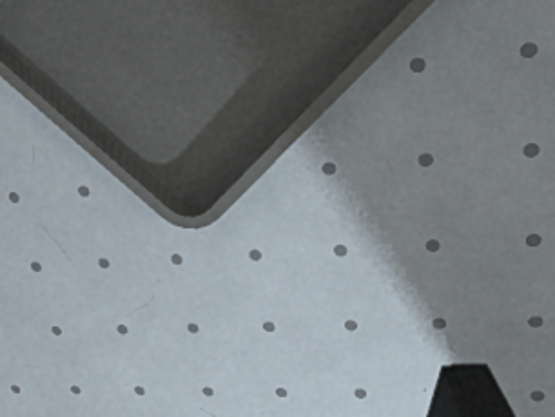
Prompt: Along the viewing direction, how far away is the spot at pixel <517, 376> (centimetres)? No need to be exact.
Response: 37

Prompt: What's the distance to the spot at pixel <71, 145> from the camera position (centimetres)? No need to be exact.
Response: 36

Prompt: Estimate depth: the spot at pixel <396, 271>. In centimetres, please. No need to be exact.
Response: 36

Prompt: Distance of the spot at pixel <249, 194> from the lens (centimetres)? No need to be exact.
Response: 36

Prompt: Would the spot at pixel <223, 153> be more than 20 centimetres from the camera in this shot? Yes or no?
Response: Yes.

